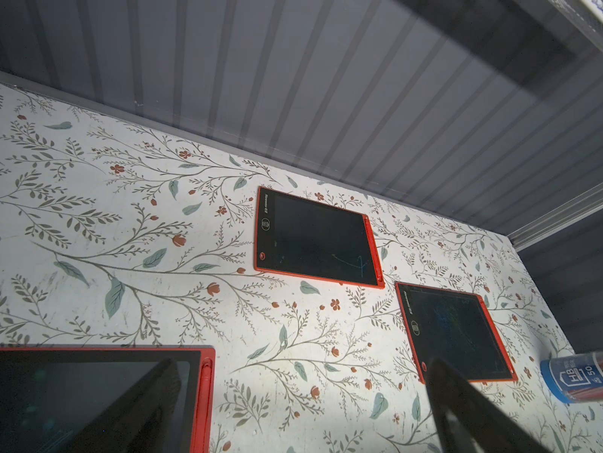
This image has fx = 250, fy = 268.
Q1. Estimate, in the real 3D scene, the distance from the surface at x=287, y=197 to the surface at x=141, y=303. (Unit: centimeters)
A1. 25.6

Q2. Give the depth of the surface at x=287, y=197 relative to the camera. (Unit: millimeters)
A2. 440

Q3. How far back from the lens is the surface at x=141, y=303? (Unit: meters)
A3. 0.271

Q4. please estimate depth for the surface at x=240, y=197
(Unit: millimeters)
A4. 402

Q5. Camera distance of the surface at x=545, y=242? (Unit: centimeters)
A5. 70.3

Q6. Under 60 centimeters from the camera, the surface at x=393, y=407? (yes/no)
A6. yes

